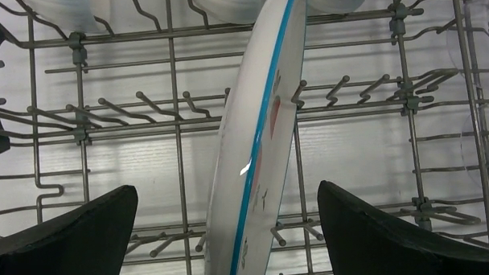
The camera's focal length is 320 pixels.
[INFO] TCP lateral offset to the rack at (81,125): 138 mm to the left
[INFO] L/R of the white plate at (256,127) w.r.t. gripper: right
